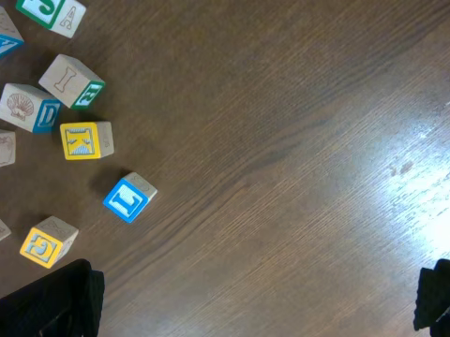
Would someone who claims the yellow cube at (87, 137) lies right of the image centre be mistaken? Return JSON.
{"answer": "yes"}
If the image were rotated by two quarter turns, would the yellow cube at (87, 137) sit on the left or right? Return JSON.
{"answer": "right"}
